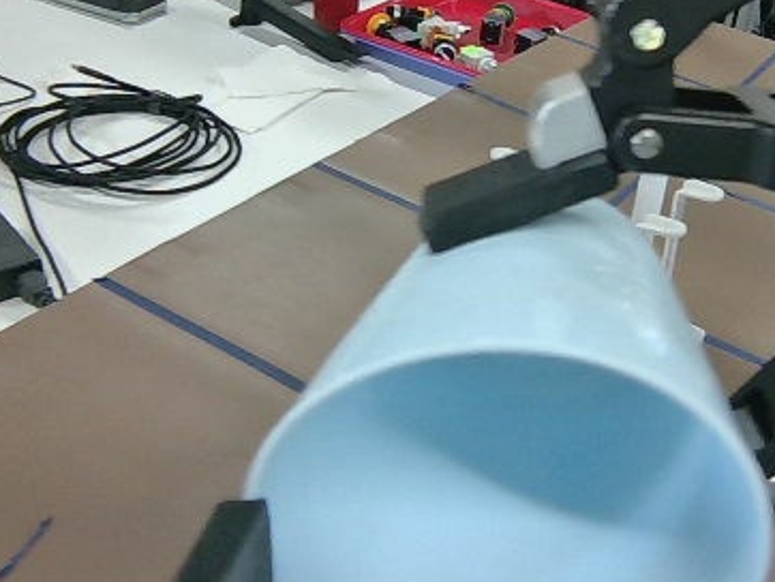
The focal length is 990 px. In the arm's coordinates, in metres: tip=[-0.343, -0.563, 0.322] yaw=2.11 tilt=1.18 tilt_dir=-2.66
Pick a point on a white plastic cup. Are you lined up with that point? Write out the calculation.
White plastic cup: pixel (512, 480)
Where the gripper would land, going straight down: (583, 517)
Offset right in the picture ~ -0.007 m
Offset up in the picture ~ 0.038 m
Picture right, in the arm's axes = (cos(yaw), sin(yaw)) = (cos(2.11), sin(2.11)) = (-0.513, 0.858)
Picture up, in the arm's axes = (-sin(yaw), cos(yaw)) = (-0.858, -0.513)
Move = offset right * picture right + offset up * picture up = -0.007 * (-0.513, 0.858) + 0.038 * (-0.858, -0.513) = (-0.029, -0.026) m
New position = tip + move = (-0.343, -0.563) + (-0.029, -0.026) = (-0.372, -0.589) m
Distance to move = sqrt((-0.029)**2 + (-0.026)**2) = 0.039 m
Lined up (within 0.02 m)? 0.039 >= 0.02, so no
